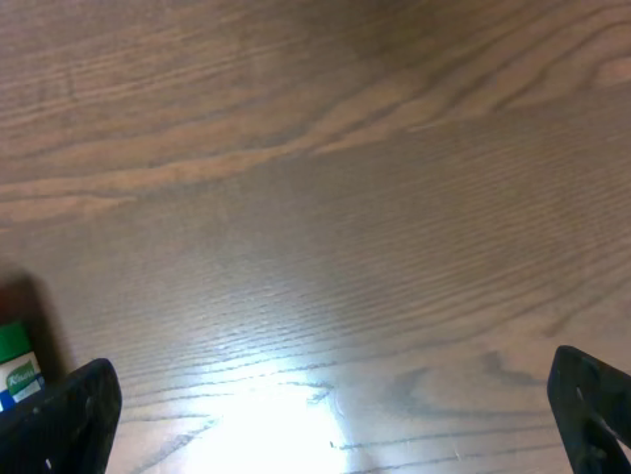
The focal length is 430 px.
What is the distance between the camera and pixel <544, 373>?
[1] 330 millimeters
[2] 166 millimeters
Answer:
1
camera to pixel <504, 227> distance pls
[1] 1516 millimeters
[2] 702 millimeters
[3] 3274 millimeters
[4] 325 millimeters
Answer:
4
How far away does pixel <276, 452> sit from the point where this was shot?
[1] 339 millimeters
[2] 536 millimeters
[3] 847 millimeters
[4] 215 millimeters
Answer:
1
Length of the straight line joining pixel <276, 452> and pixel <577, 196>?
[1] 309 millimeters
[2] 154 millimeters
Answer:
1
